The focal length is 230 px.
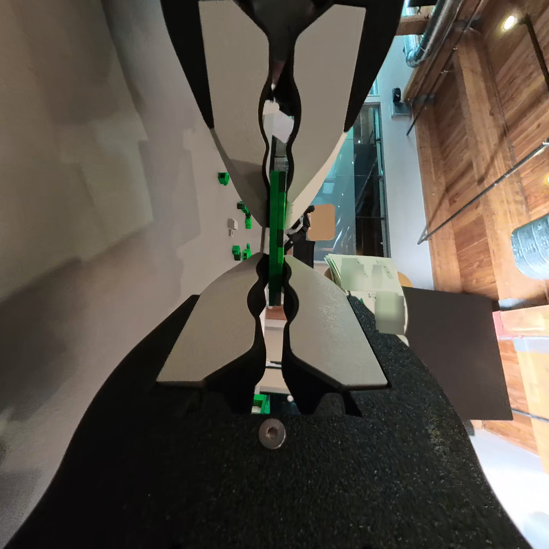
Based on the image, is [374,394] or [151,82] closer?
[374,394]

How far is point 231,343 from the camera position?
7.4 centimetres

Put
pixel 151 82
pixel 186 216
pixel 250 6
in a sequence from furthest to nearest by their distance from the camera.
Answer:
pixel 186 216 > pixel 151 82 > pixel 250 6

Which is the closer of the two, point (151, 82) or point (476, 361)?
point (151, 82)

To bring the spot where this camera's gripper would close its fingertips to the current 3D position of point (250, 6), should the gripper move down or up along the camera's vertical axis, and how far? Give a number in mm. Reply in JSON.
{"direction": "up", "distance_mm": 97}

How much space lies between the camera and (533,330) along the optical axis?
2027mm

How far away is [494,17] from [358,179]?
2640mm

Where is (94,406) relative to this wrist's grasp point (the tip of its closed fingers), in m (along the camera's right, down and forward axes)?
(-0.045, 0.043, -0.086)

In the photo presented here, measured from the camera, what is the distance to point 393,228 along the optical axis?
4221mm

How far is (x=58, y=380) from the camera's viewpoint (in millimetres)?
88

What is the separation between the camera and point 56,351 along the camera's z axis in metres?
0.09

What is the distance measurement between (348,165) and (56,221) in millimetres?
5475

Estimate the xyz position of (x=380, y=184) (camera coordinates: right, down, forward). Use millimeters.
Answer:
(2116, -1802, 4601)

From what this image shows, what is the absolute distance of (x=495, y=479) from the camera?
2.07 m

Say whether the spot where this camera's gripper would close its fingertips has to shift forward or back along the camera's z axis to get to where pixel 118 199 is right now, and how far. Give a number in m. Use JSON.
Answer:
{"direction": "back", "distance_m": 0.030}

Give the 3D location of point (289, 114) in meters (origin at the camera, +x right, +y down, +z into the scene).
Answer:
(0.008, -0.086, 0.124)

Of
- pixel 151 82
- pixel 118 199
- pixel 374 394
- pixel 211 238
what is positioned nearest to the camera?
pixel 374 394

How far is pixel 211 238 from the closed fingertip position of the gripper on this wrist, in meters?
0.12

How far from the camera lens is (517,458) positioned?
2.33m

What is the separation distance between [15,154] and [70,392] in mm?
88

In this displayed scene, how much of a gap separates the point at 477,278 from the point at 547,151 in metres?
1.66

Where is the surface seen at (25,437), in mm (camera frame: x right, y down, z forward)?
(-85, 55, 78)

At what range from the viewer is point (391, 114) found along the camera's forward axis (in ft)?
15.83

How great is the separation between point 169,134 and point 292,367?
167 millimetres

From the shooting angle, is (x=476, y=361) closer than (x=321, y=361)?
No

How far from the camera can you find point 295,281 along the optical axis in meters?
0.10

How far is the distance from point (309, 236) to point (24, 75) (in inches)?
79.70
